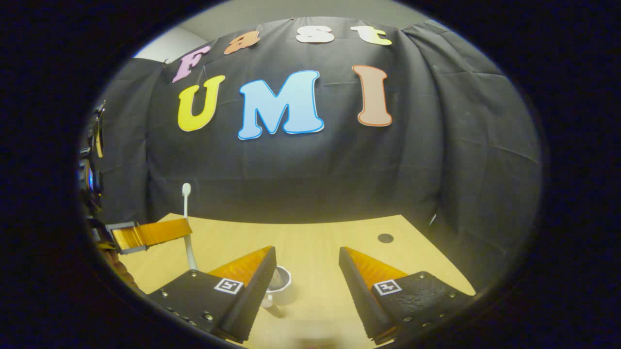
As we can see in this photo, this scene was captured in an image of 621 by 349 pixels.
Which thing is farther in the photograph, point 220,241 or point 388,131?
point 388,131

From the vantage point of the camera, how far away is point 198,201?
61.7 cm

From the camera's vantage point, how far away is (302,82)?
20.03 inches

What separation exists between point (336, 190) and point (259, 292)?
529 millimetres

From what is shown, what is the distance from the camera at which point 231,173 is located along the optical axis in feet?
1.922

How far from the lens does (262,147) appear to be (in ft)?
1.848

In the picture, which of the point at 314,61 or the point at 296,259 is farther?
the point at 314,61

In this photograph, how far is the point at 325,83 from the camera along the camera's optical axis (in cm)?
50.5

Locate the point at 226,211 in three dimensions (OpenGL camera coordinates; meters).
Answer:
(-0.386, -0.167, -0.619)

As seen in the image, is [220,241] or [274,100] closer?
[220,241]

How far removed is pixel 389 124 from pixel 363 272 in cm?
60.1

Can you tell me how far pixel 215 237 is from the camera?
1.413ft

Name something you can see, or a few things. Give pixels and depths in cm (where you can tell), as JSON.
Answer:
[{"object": "white cup", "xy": [282, 283]}, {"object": "tabletop", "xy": [315, 237], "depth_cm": 46.4}, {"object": "toothbrush", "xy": [186, 218]}]

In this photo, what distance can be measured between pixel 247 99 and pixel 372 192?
0.670 meters

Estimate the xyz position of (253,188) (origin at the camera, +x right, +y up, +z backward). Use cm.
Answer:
(-23.0, -4.4, -59.4)

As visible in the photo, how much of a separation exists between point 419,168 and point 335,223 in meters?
0.441

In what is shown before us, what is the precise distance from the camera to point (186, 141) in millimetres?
564

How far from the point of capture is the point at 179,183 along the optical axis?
1.982ft
